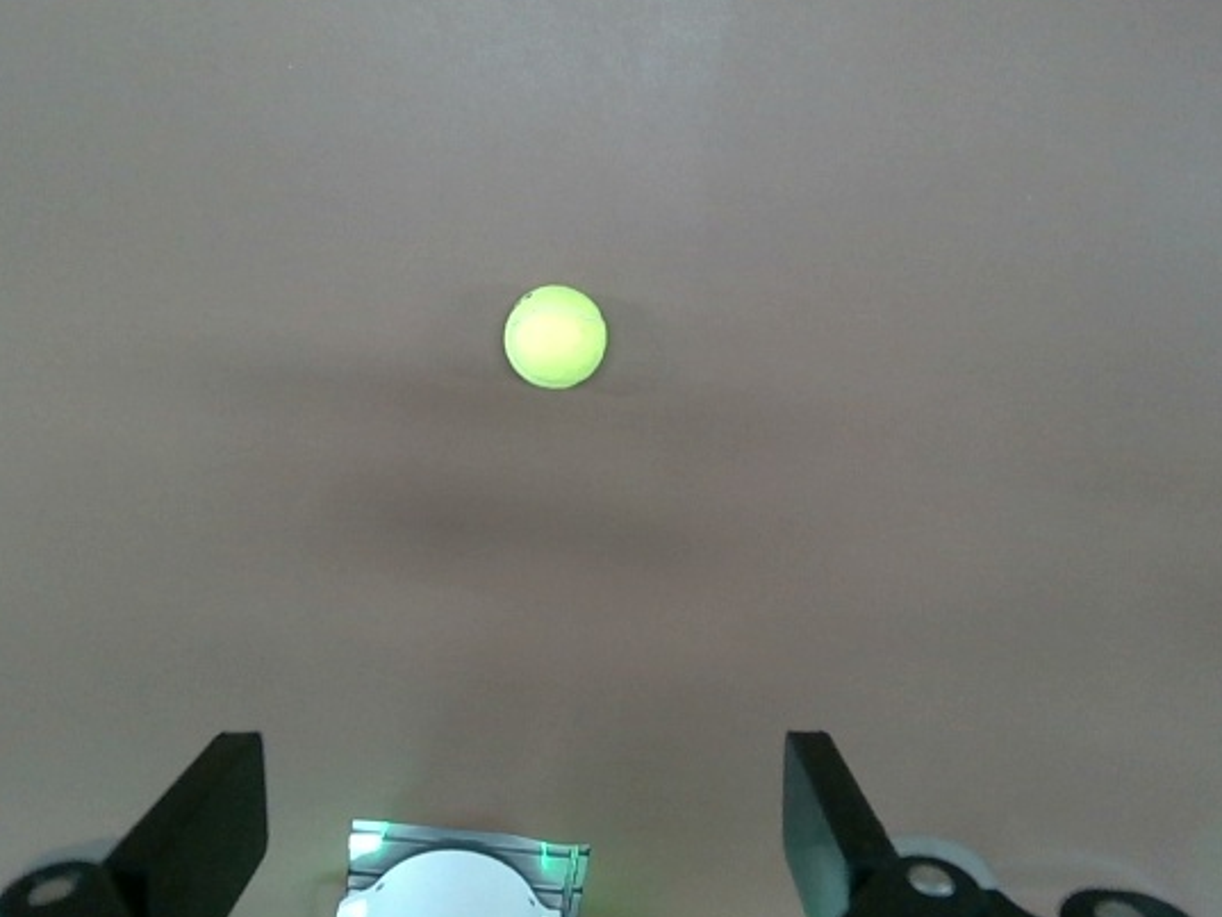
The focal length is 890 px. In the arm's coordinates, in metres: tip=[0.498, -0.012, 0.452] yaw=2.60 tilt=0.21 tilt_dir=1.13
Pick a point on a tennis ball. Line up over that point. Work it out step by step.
Tennis ball: pixel (554, 328)
Spot straight below the gripper: (550, 320)
Gap right in the image ≈ 0.002 m
Gap up in the image ≈ -0.006 m
Image right, in the arm's axes = (cos(yaw), sin(yaw)) = (cos(2.60), sin(2.60)) = (-0.857, 0.516)
Image up, in the arm's axes = (-sin(yaw), cos(yaw)) = (-0.516, -0.857)
Move = gap right · image right + gap up · image up = 0.002 · (-0.857, 0.516) + (-0.006) · (-0.516, -0.857) = (0.001, 0.006) m
New position = tip + move = (0.498, -0.012) + (0.001, 0.006) = (0.499, -0.006) m
Distance to move = √(0.001² + 0.006²) = 0.006 m
Lined up before moving (within 0.02 m)? 0.006 < 0.02, so yes
